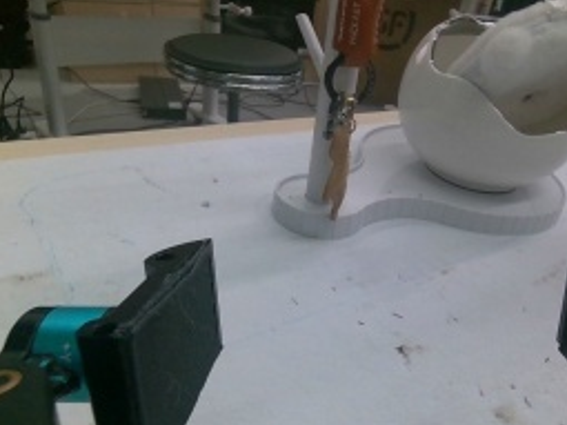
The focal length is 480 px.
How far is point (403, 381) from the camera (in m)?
0.209
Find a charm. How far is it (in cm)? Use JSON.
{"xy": [336, 165], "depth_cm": 28.5}
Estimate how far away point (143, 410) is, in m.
0.070
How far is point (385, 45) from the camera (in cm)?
224.0
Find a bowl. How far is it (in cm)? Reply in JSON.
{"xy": [481, 123], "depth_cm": 30.3}
